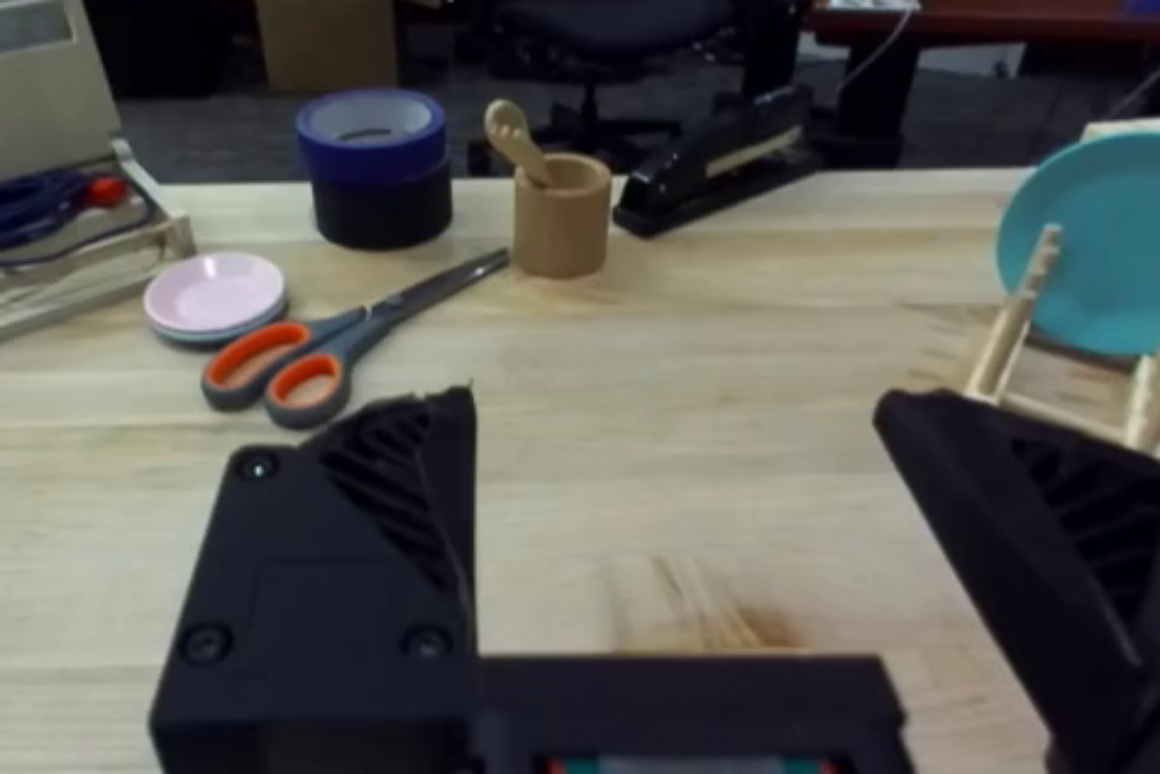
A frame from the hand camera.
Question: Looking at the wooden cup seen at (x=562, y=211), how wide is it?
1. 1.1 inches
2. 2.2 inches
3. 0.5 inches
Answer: 2.

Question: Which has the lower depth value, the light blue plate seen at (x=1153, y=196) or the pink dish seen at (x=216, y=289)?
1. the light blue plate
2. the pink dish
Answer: 1.

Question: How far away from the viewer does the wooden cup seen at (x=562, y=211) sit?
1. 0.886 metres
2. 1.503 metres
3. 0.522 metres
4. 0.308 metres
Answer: 3.

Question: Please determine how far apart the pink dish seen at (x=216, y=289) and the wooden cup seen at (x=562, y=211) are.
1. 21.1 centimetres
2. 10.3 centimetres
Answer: 1.

